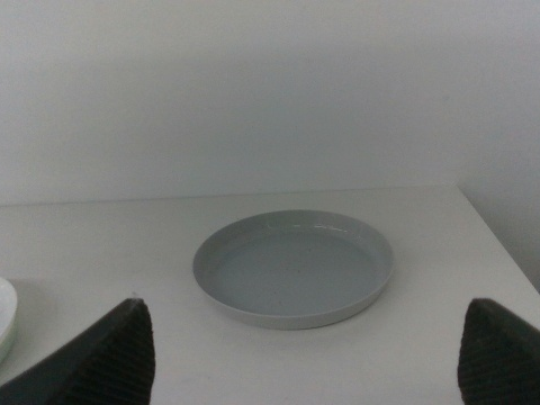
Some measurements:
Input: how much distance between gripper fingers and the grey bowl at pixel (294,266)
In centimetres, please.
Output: Approx. 37.5 centimetres.
